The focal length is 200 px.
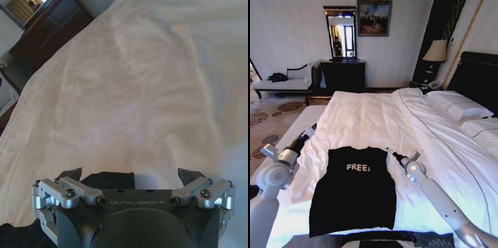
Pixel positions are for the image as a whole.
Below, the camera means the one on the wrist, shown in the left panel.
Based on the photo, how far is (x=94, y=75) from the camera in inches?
23.80

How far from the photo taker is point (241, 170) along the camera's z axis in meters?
0.19

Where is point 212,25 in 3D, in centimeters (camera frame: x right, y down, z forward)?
(16.3, -18.3, 37.6)

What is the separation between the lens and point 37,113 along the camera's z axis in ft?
2.39

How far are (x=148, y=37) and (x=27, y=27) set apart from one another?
3105 millimetres

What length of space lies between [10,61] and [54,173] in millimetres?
2789

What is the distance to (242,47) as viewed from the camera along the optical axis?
0.30 meters

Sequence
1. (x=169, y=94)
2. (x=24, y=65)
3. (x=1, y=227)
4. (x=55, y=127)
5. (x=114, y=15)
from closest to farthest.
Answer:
(x=169, y=94) → (x=1, y=227) → (x=55, y=127) → (x=114, y=15) → (x=24, y=65)

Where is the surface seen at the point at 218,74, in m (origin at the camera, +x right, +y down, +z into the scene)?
(0.134, -0.070, 0.289)

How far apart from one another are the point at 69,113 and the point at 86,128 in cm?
13.3

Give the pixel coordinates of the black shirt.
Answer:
(108, 180)

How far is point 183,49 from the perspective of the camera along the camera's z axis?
0.38 m

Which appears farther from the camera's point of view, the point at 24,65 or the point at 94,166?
the point at 24,65

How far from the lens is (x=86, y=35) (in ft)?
3.45

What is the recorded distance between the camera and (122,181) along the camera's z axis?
0.27m

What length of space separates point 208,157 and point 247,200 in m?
0.06

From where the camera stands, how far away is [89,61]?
0.73 m

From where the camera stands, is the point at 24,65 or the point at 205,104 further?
the point at 24,65
